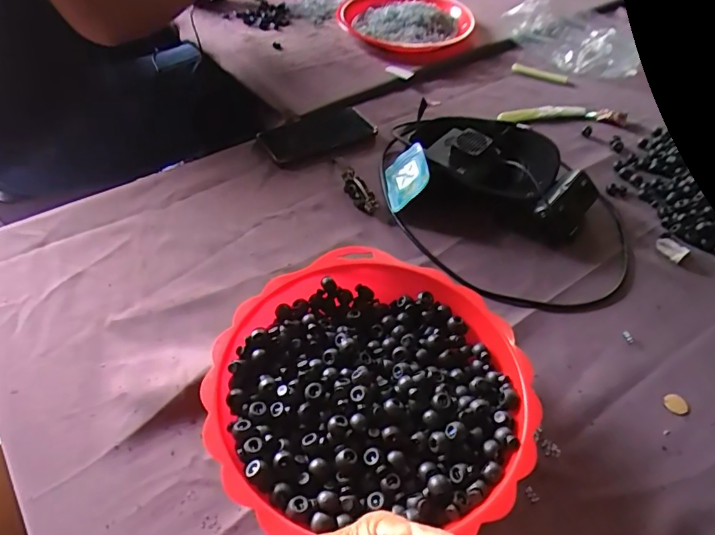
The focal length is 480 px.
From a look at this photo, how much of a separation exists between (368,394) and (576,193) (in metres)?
0.378

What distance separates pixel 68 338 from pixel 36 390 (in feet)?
0.194

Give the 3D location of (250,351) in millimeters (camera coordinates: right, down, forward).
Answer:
(-87, 68, 392)

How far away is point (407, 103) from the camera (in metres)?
0.774

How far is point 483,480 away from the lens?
33.4cm

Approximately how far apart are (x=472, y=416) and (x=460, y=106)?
1.839ft

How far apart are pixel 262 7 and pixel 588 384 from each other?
0.881 metres

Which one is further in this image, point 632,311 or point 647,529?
point 632,311

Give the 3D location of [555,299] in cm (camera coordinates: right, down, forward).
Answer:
(21.6, 3.5, 52.7)

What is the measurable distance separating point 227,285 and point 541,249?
1.183ft

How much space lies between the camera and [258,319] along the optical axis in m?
0.418

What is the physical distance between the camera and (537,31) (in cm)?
93.7

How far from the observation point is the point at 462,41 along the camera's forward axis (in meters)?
0.873

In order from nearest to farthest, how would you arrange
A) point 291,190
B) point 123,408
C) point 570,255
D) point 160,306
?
point 123,408, point 160,306, point 570,255, point 291,190

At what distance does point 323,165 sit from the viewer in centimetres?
65.8

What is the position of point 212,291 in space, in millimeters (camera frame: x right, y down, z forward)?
(-154, 26, 515)

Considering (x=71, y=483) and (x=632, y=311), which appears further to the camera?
(x=632, y=311)

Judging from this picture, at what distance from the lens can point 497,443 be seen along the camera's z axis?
1.155 feet

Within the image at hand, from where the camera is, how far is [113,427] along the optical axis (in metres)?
0.408

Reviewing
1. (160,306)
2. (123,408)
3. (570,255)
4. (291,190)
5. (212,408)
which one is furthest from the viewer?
(291,190)

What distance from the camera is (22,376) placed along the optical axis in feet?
1.425

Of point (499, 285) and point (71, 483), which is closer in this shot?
point (71, 483)

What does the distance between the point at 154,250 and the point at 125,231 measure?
47mm
